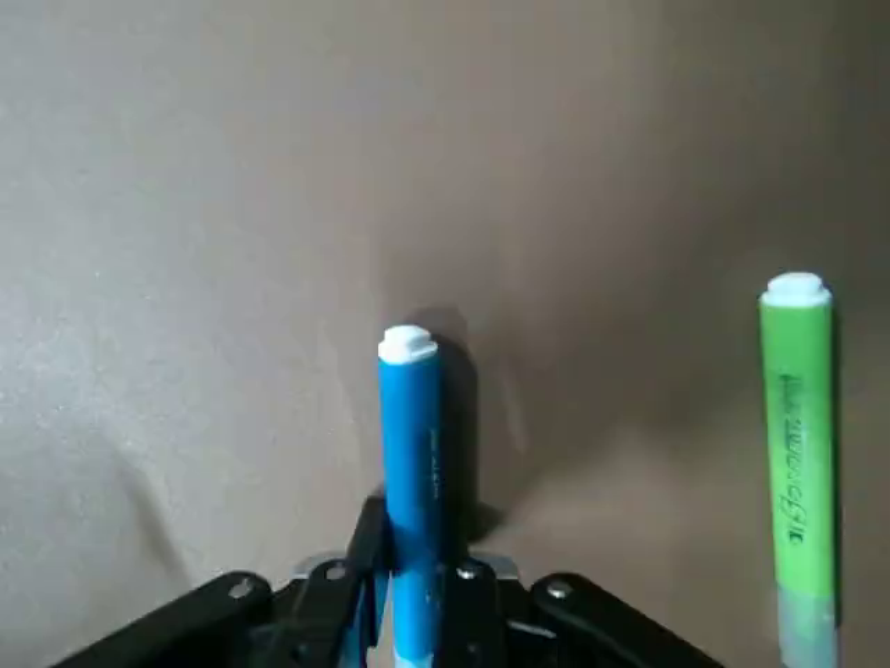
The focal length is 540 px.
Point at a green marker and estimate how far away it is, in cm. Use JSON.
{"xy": [796, 446], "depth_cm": 14.5}
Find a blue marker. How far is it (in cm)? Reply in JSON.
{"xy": [410, 461], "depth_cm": 13.2}
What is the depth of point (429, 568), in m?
0.139
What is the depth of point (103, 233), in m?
0.128
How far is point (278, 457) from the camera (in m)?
0.148
